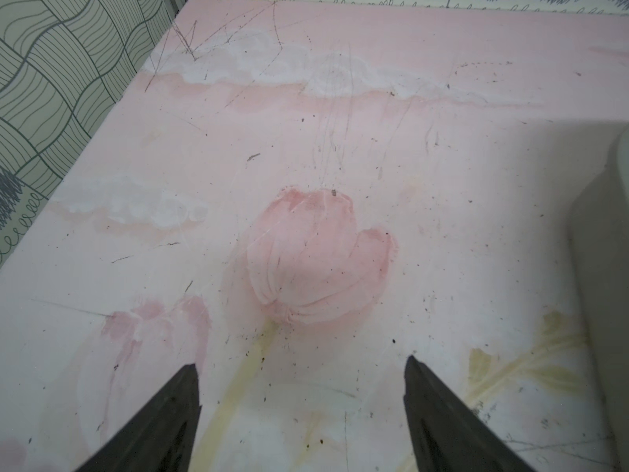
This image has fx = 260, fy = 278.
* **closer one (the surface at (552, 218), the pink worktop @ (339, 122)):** The surface at (552, 218).
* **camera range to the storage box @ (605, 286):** 15.5 cm.
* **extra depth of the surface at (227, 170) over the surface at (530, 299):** 5.4 cm.
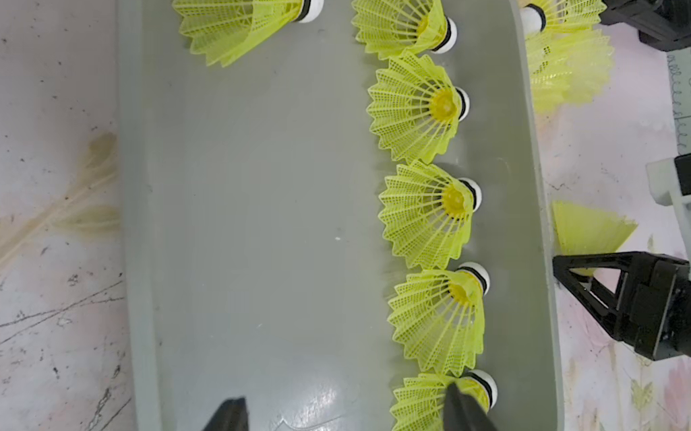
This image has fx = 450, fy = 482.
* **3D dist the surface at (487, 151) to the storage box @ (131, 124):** 24.6 cm.
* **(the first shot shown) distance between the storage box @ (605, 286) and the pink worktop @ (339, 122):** 21.3 cm.
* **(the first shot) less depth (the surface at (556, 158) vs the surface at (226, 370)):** The surface at (226, 370).
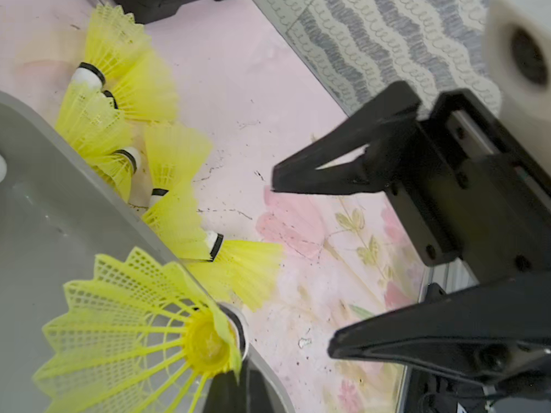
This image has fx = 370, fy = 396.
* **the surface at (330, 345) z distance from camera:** 14.9 cm.
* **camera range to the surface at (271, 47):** 55.2 cm.
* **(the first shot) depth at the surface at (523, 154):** 23.1 cm.
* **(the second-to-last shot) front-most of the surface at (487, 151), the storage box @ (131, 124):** The storage box @ (131, 124).
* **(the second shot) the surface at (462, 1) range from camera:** 30.9 cm.
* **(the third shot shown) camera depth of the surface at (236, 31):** 51.2 cm.
